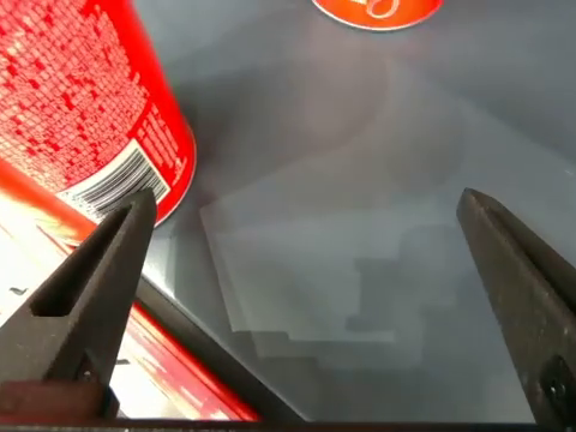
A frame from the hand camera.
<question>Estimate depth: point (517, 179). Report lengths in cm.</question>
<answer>15.0</answer>
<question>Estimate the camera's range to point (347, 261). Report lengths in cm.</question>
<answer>13.6</answer>
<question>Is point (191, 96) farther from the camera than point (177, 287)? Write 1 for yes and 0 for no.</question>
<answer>1</answer>
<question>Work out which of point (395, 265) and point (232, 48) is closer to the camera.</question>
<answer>point (395, 265)</answer>
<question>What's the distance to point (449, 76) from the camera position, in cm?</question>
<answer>16.7</answer>
